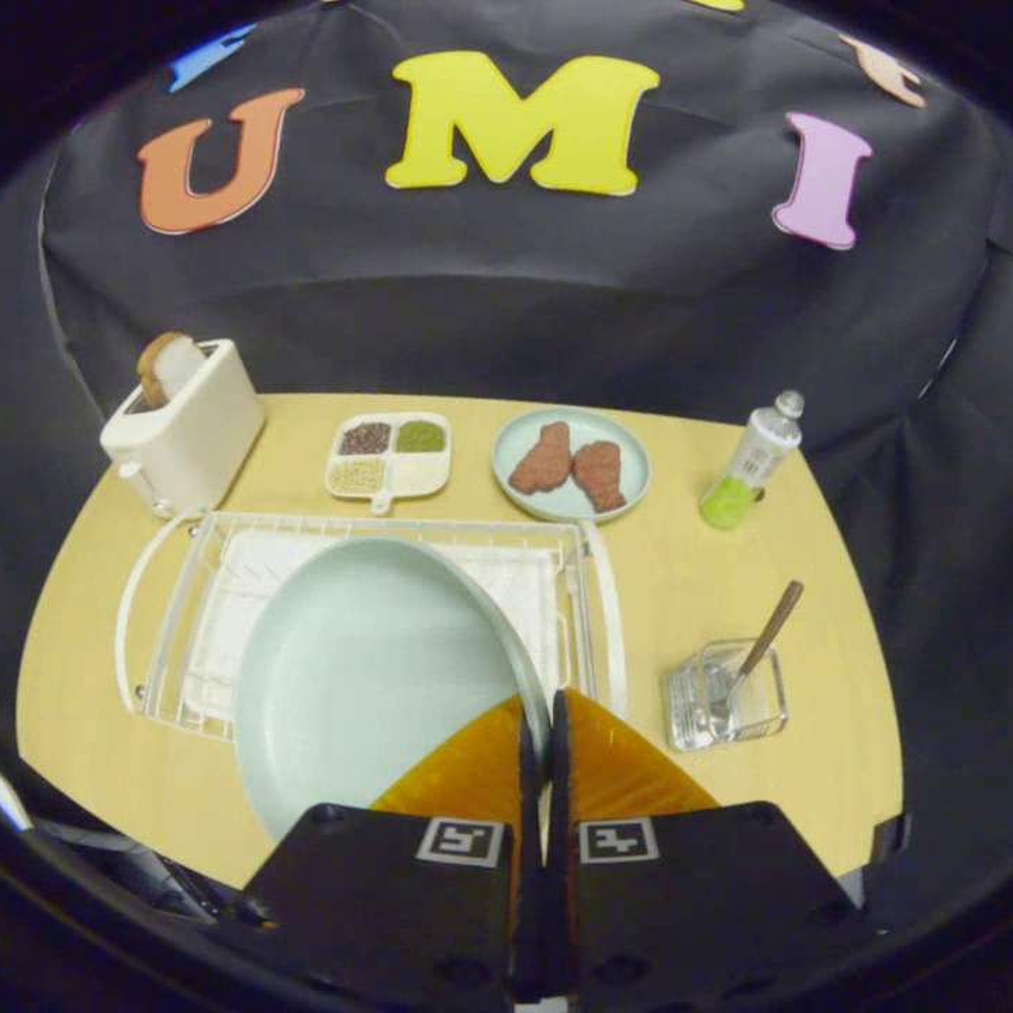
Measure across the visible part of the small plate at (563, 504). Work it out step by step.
Physical size: about 20.4 cm
Opposite edges: (493, 464), (650, 464)
Size in pixels = 650 - 493 = 157 px
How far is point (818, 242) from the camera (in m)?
0.471
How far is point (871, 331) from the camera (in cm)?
59.2
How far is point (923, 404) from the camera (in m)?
0.668
